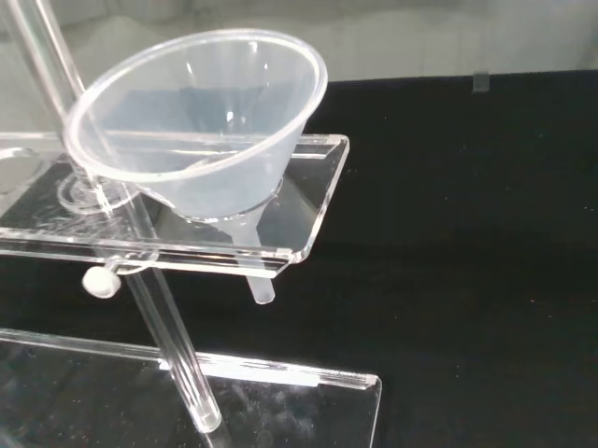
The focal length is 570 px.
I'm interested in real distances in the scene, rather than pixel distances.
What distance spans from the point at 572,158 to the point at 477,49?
1.814 feet

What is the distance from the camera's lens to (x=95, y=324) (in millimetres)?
438

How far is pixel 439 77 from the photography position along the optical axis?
67.3 cm

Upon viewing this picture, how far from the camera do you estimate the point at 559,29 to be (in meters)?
0.959

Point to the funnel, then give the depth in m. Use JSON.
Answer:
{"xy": [201, 131], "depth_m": 0.224}

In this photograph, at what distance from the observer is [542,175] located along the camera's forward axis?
0.500m

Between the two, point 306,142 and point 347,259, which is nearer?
point 306,142

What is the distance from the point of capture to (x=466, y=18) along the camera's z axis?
0.970m

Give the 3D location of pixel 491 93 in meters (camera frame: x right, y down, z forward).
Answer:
(0.207, -0.143, 0.625)

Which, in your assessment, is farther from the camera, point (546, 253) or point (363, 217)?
point (363, 217)

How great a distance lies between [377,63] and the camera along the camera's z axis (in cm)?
105.1

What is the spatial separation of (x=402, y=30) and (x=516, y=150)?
540mm

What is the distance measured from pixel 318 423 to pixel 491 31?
84.2cm

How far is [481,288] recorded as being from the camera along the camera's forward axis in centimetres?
40.8

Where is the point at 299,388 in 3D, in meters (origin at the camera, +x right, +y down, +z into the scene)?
(-0.001, 0.103, 0.360)

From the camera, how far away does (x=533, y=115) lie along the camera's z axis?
579 mm

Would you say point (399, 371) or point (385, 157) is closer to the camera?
point (399, 371)

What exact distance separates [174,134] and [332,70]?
903 millimetres
